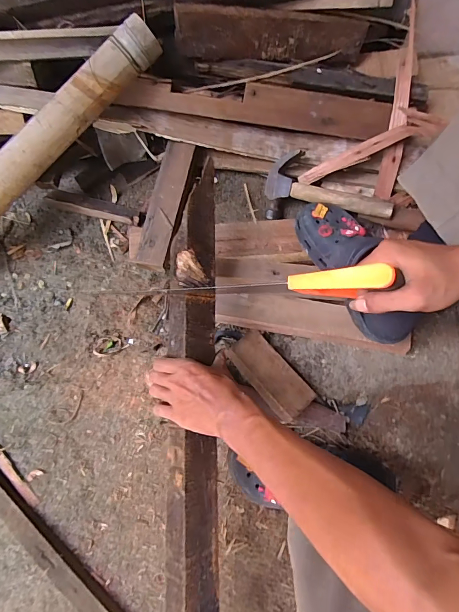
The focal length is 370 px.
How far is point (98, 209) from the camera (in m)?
0.69
